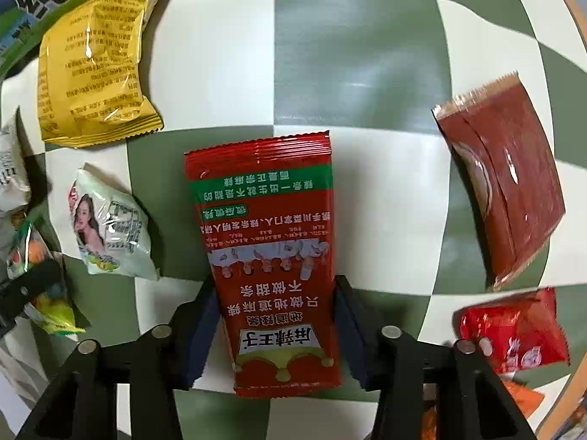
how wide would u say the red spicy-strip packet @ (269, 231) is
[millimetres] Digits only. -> 48
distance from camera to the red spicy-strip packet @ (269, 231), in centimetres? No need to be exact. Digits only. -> 9
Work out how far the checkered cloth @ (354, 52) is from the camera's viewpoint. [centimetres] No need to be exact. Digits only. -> 9
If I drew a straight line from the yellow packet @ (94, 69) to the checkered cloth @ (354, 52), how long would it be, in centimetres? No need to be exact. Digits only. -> 12
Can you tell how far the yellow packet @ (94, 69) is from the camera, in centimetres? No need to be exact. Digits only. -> 9
